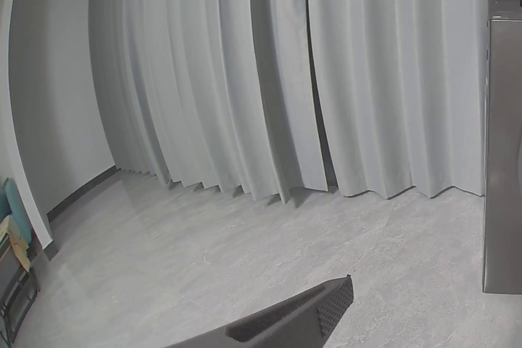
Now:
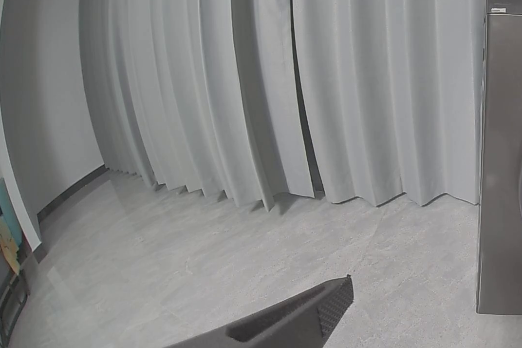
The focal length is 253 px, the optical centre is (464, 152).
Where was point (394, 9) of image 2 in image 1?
[404, 13]
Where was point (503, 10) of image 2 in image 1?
[502, 17]
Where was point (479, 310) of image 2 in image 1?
[486, 290]
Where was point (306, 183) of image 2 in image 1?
[320, 178]
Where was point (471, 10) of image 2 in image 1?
[475, 14]
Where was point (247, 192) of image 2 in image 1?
[264, 187]
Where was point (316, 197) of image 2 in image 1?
[329, 191]
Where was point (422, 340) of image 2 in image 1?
[433, 318]
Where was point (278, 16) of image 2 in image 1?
[294, 20]
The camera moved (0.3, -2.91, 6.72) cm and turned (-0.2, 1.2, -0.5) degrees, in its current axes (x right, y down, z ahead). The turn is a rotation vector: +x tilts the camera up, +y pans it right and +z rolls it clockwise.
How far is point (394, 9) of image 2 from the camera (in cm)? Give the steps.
In image 1: (404, 13)
Lens distortion: too large to triangulate
Depth: about 79.4 cm
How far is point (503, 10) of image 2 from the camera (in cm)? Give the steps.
In image 1: (502, 17)
Lens distortion: too large to triangulate
Depth: about 32.7 cm
